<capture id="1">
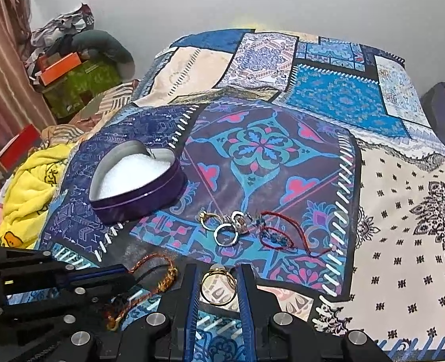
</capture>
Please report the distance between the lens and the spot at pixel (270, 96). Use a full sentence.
From where the picture was taken, the spot at pixel (270, 96) is about 16.0 in away.
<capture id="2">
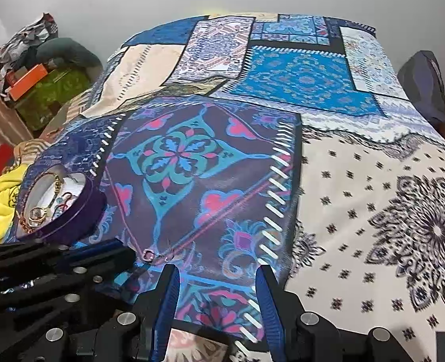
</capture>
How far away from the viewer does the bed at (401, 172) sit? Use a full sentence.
In camera coordinates, the bed at (401, 172) has a depth of 6.0 in.
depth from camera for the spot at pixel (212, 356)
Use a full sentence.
Relative to the camera, the spot at pixel (212, 356) sits at a depth of 4.9 in.
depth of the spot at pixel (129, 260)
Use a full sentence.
The spot at pixel (129, 260) has a depth from the camera of 6.3 in.
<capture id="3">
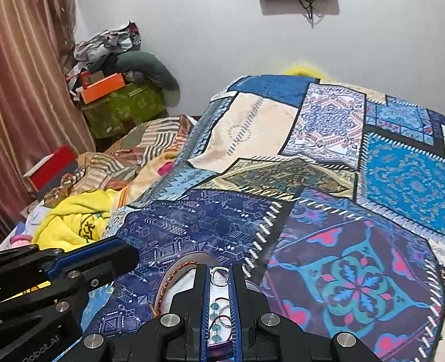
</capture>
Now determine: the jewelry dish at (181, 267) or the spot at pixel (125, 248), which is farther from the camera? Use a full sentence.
In terms of distance to the camera, between the jewelry dish at (181, 267) and the spot at pixel (125, 248) the larger belongs to the jewelry dish at (181, 267).
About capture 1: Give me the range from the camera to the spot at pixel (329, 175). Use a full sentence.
The photo places the spot at pixel (329, 175) at a depth of 8.8 in.
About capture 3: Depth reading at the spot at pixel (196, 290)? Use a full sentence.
As far as I can tell, the spot at pixel (196, 290) is 3.7 in from the camera.
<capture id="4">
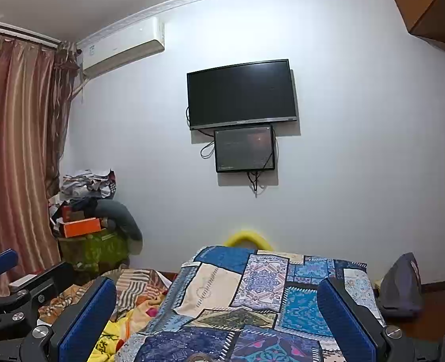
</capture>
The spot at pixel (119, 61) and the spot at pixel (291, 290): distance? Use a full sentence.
The actual distance between the spot at pixel (119, 61) and the spot at pixel (291, 290) is close to 86.6 in.
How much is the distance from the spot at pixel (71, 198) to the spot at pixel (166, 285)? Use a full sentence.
The direct distance between the spot at pixel (71, 198) and the spot at pixel (166, 285) works out to 45.1 in.
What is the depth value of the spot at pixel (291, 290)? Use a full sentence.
The spot at pixel (291, 290) has a depth from the camera of 31.3 in.
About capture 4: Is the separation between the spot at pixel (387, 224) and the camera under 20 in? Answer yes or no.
No.
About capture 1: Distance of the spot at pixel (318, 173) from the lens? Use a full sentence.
The spot at pixel (318, 173) appears at a camera distance of 8.9 in.
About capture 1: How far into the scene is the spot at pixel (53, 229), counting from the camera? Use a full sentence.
Relative to the camera, the spot at pixel (53, 229) sits at a depth of 9.4 in.
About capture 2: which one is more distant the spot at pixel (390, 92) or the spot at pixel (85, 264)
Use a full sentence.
Between the spot at pixel (390, 92) and the spot at pixel (85, 264), the greater distance from the camera belongs to the spot at pixel (390, 92).
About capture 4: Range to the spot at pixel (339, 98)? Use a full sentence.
The spot at pixel (339, 98) is at a depth of 58.3 in.
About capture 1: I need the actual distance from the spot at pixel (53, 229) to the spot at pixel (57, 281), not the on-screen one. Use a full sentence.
A straight line from the spot at pixel (53, 229) to the spot at pixel (57, 281) would be 5.1 in long.
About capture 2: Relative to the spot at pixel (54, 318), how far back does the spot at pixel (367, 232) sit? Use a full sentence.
Relative to the spot at pixel (54, 318), the spot at pixel (367, 232) is further back by 2.2 in.
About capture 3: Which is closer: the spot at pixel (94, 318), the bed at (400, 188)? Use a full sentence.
The spot at pixel (94, 318) and the bed at (400, 188) differ in depth, and the closer of them is the spot at pixel (94, 318).
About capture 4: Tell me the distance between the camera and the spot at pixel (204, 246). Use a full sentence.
The spot at pixel (204, 246) appears at a camera distance of 71.2 in.
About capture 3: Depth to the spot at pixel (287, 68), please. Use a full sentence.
From the lens, the spot at pixel (287, 68) is about 50.2 in away.
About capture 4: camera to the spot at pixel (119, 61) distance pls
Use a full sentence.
The z-distance from the camera to the spot at pixel (119, 61) is 74.9 in.
